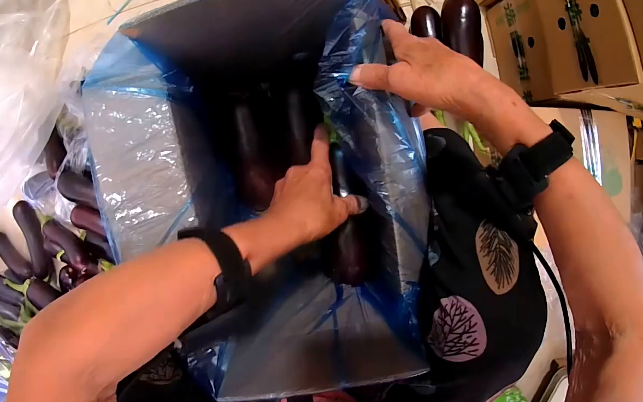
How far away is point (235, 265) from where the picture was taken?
0.234 m

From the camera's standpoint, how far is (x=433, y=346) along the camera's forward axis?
0.245 meters

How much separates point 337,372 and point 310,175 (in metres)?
0.187

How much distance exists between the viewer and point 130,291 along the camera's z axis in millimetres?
172

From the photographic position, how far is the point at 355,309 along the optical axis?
34.7 centimetres

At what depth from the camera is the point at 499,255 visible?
9.29 inches

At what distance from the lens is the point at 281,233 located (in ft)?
0.896

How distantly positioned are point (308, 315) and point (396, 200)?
0.158 metres

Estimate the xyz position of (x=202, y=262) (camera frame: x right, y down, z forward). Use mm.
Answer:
(-81, 42, 217)

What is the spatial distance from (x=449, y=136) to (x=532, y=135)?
0.196 metres

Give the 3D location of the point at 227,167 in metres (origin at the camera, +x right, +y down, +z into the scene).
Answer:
(-0.115, -0.042, 0.405)

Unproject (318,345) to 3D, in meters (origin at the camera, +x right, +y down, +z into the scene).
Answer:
(-0.001, 0.132, 0.288)

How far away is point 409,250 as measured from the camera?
315mm

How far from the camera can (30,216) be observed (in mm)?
546

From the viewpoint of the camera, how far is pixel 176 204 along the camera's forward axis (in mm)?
280

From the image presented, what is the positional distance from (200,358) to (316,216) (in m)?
0.165
